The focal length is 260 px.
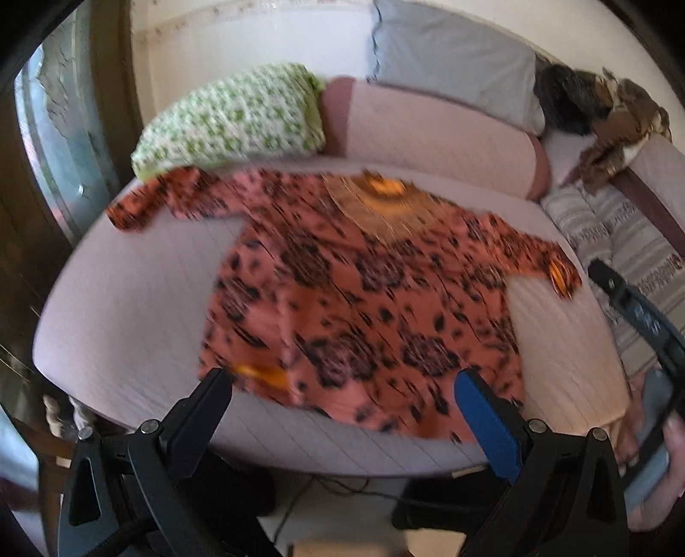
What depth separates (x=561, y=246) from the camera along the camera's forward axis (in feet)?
1.793

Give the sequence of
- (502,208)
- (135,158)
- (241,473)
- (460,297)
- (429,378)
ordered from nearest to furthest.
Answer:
(241,473)
(429,378)
(460,297)
(135,158)
(502,208)

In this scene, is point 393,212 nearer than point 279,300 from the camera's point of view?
No

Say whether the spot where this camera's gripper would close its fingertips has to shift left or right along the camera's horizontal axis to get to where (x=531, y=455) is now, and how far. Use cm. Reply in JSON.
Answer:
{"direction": "right", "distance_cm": 5.4}

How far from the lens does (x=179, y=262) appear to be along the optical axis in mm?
371

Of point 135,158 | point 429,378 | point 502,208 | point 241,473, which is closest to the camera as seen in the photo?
point 241,473

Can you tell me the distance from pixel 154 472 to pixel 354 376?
238 millimetres

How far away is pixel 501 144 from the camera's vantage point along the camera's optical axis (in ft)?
2.089

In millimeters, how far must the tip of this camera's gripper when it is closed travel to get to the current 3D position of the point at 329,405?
151

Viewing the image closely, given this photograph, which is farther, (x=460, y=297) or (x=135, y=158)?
(x=135, y=158)

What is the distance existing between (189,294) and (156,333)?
0.076m

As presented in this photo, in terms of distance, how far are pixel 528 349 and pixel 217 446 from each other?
45.1cm

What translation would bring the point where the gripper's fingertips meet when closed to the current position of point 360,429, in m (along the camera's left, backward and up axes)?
(-0.020, -0.127, -0.112)

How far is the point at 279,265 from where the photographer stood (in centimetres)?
32.4

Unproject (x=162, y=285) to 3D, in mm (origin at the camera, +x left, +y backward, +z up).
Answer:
(279, -340, 11)

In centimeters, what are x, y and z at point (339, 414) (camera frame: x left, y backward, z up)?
(0.3, -25.2, -12.5)

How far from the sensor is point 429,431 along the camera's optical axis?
25.1cm

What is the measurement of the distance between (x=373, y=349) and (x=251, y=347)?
0.141 m

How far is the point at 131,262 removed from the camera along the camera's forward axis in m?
0.362

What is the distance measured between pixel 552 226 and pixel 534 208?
9.8 centimetres

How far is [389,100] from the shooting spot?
612 mm

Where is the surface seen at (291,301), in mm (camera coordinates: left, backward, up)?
(59, -302, -10)

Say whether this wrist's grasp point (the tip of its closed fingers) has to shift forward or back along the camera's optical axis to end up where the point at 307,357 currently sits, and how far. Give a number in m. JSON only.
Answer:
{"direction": "forward", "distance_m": 0.144}

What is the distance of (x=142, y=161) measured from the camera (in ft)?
1.472

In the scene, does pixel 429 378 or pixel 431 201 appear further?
pixel 431 201

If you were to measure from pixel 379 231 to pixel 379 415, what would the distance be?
320 mm

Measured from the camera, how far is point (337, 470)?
9.04 inches
